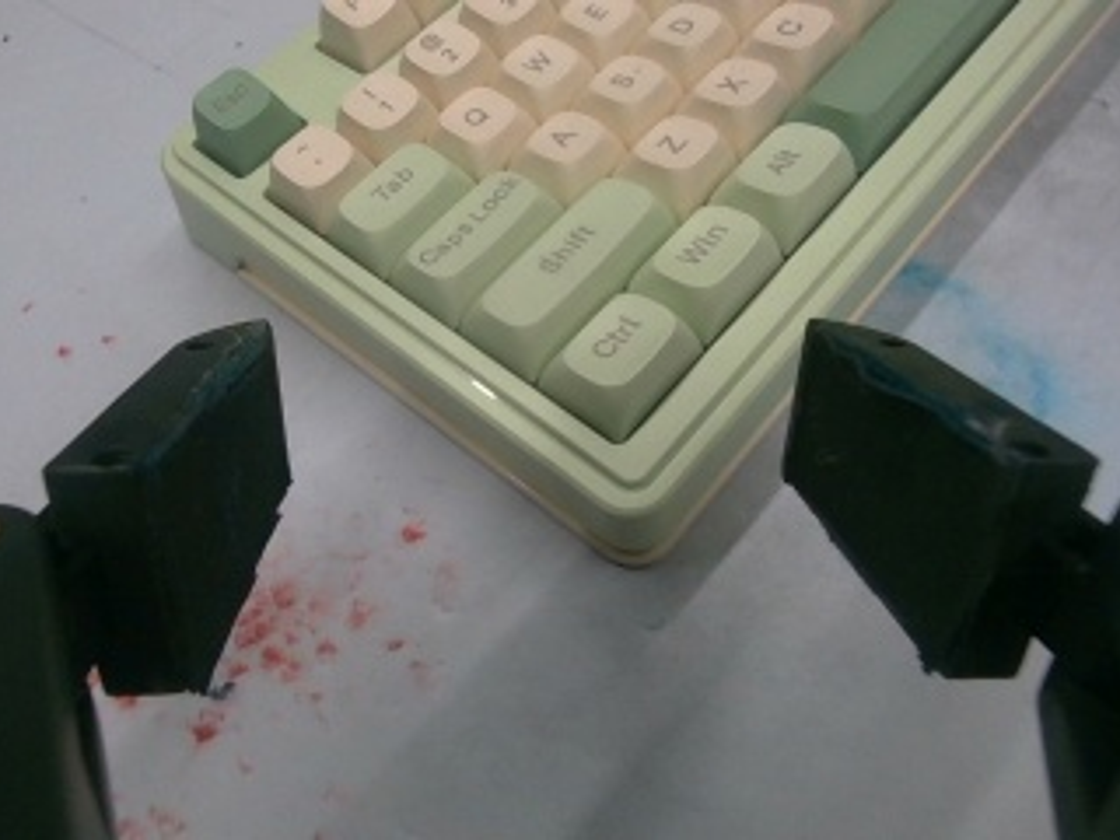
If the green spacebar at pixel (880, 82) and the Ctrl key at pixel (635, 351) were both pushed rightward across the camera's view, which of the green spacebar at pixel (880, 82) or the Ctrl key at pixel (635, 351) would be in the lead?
the green spacebar
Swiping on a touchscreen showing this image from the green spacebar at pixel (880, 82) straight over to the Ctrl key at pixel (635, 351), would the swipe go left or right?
left
